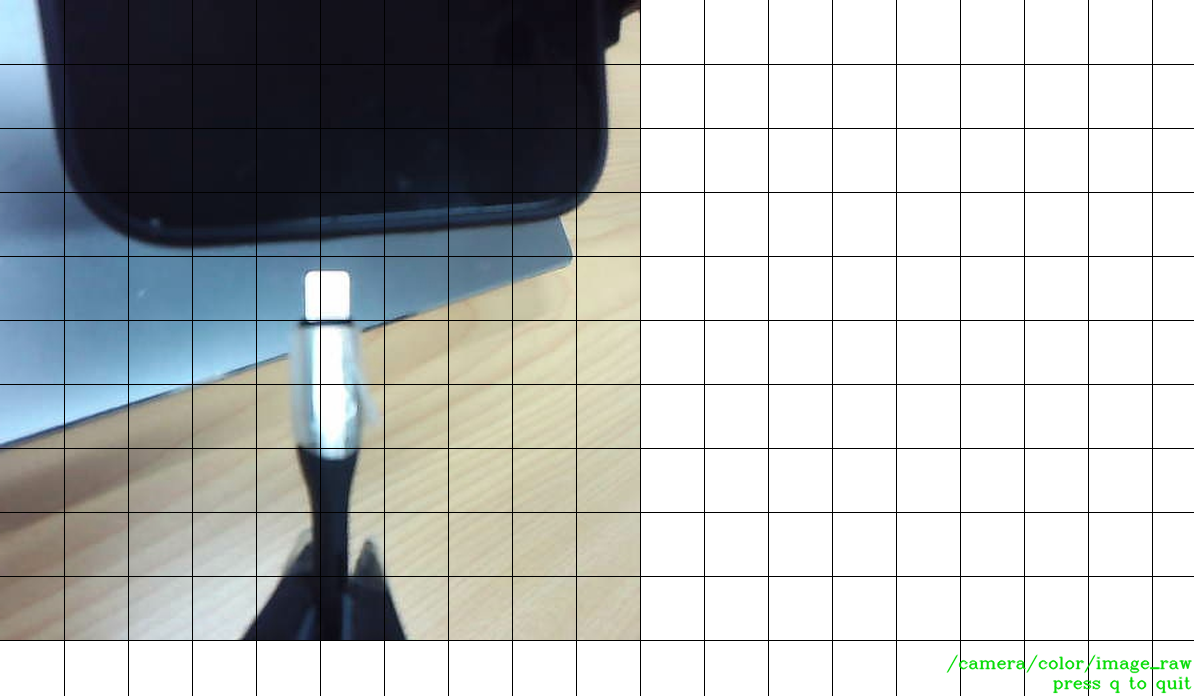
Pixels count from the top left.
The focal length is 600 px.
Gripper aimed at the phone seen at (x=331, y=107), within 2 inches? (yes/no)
no
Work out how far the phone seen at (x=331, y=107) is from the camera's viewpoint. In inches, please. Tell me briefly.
3.1 inches from the camera.
